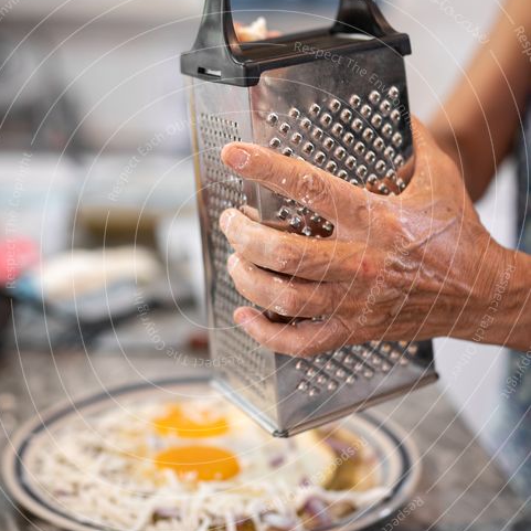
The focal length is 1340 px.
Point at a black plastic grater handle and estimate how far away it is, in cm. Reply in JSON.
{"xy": [278, 51], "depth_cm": 65.5}
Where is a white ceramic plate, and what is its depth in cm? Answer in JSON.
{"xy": [357, 424], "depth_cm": 88.6}
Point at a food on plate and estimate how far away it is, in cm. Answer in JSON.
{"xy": [201, 471], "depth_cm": 80.6}
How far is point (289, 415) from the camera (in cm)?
69.1
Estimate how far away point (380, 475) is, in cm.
82.4
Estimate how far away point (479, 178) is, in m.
0.922
